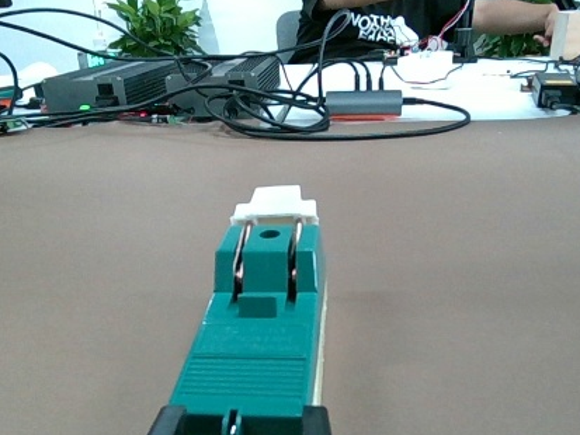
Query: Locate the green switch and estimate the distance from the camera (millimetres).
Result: (254,364), 176 mm
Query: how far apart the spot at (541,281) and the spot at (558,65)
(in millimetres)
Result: Approx. 938 mm
